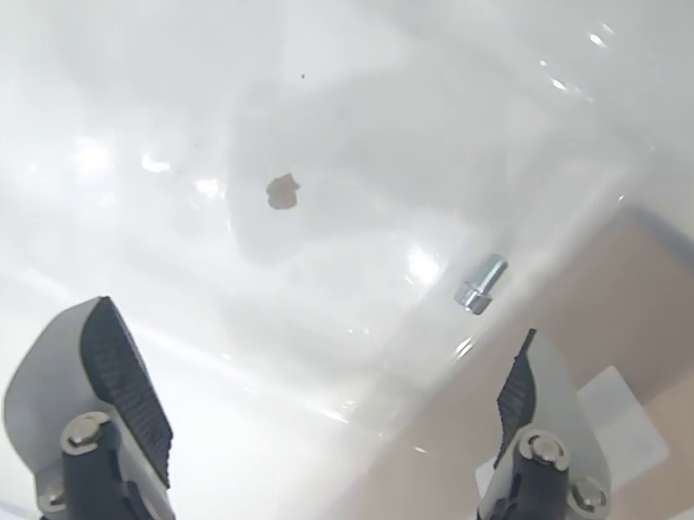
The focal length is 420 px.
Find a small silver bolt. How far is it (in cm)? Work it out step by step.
Location: (481, 285)
Edge pixels: (464, 309), (501, 257)
Size in pixels = √((501 − 464)² + (309 − 257)²) = 64 px
Actual size ≈ 2.4 cm
Depth = focal length × actual size / size in pixels = 420 × 2.4 / 64 = 15.8 cm
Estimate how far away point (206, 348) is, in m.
0.197
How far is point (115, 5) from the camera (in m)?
0.121
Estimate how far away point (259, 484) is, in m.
0.260
